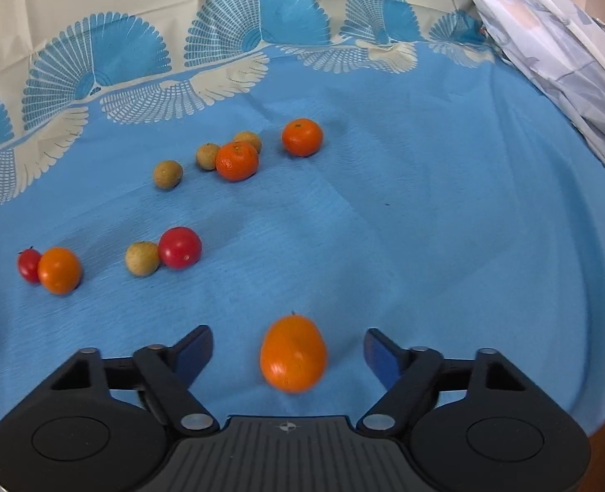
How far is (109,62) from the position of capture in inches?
14.02

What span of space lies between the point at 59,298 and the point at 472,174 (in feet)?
1.243

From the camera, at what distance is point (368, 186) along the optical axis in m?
0.245

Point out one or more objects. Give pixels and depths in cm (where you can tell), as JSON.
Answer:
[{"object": "blue cloth", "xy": [416, 214], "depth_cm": 22.7}, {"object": "pale printed fabric", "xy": [561, 57]}]

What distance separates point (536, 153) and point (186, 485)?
429 mm

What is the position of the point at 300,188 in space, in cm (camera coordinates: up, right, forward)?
(4.6, -0.1, 24.5)

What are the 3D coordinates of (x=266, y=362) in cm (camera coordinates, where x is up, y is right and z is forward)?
(-5.6, -1.7, 14.2)

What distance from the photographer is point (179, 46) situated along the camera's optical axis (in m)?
0.393

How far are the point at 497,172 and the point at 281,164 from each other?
21.6cm

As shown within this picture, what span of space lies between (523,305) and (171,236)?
0.818 feet

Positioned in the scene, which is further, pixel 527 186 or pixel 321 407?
pixel 527 186

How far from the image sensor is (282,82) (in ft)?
1.203

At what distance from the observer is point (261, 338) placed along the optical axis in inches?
6.76

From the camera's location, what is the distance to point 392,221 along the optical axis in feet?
0.727

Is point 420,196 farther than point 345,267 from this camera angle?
Yes

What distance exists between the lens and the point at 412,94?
0.365 m

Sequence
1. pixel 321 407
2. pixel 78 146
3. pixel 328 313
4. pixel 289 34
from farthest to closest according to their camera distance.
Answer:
pixel 289 34
pixel 78 146
pixel 328 313
pixel 321 407

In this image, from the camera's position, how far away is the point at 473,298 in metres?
0.180
